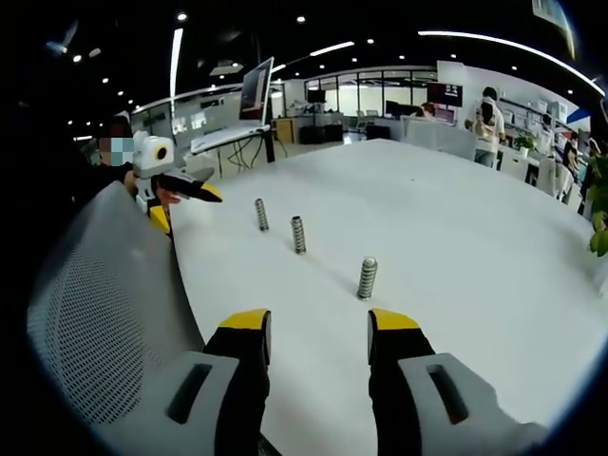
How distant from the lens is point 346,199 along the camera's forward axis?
44.7cm

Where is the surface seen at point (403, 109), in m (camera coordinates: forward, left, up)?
(3.797, -2.137, 2.684)

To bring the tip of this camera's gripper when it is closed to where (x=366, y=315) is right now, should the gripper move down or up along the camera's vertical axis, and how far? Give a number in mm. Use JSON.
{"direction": "down", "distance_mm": 38}

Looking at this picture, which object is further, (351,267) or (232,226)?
(232,226)

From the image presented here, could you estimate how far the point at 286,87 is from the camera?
4.944 metres

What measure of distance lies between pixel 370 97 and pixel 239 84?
11.850ft

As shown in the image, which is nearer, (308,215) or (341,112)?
(308,215)

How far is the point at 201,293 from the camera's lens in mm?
234

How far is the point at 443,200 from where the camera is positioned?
16.58 inches

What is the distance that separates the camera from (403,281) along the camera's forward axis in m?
0.234

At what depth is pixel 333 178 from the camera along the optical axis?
0.570m

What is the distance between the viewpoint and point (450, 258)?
255 mm

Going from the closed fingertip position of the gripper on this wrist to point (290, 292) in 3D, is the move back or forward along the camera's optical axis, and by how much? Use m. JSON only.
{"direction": "forward", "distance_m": 0.111}

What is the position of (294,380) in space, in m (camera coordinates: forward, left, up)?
(0.142, 0.015, -0.141)

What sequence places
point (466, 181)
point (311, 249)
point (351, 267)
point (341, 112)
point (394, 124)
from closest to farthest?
point (351, 267) < point (311, 249) < point (466, 181) < point (394, 124) < point (341, 112)

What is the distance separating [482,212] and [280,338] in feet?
1.665

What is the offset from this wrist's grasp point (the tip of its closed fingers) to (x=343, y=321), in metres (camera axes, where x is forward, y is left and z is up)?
(0.071, -0.030, -0.041)

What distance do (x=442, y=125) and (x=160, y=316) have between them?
1.368 metres

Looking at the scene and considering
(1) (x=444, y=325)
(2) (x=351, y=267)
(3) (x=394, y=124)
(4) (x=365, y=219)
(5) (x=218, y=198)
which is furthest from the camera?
(3) (x=394, y=124)

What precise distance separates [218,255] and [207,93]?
19.118ft

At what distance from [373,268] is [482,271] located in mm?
203

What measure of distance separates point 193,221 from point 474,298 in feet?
1.782

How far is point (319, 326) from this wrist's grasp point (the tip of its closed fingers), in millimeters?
82

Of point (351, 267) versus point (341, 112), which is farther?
point (341, 112)

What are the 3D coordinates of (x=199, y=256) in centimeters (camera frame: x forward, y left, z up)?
(30.0, 19.0, -5.4)

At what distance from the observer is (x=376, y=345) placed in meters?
0.069

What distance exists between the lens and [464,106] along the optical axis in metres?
2.074
